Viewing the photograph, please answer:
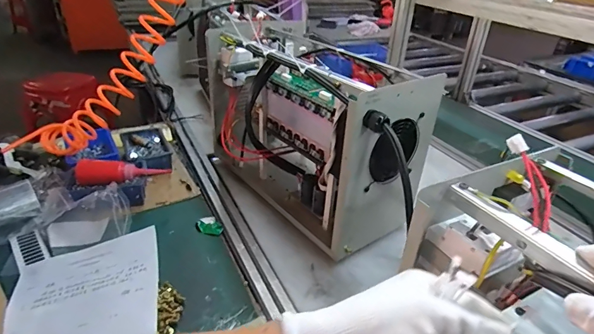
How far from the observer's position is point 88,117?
2.594 feet

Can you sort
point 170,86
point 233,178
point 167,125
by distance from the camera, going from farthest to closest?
point 170,86
point 167,125
point 233,178

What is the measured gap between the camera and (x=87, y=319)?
529 millimetres

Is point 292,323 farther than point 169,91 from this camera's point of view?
No

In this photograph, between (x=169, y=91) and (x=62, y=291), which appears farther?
(x=169, y=91)

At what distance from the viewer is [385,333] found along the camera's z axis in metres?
0.239

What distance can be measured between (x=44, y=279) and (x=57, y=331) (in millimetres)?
109

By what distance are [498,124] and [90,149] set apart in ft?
4.315

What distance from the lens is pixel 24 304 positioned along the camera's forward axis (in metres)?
0.557

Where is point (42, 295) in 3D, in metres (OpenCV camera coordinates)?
(-0.377, 0.189, 0.569)

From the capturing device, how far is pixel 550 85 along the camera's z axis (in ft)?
5.941

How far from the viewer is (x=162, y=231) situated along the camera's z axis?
0.703 metres

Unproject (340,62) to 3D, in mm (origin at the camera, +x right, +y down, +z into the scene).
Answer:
(83, -200, 738)

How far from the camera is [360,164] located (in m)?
0.582

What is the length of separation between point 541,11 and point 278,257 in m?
0.759

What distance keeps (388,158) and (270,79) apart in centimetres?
29.0

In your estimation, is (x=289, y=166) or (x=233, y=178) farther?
(x=233, y=178)

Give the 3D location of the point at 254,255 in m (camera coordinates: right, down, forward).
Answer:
(-0.075, 0.157, 0.688)

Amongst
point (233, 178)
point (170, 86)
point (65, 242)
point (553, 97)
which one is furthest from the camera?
point (553, 97)

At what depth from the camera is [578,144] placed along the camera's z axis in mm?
1271

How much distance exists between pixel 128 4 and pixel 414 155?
2341 millimetres

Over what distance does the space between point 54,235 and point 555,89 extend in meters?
2.034

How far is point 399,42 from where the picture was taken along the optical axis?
1.178m
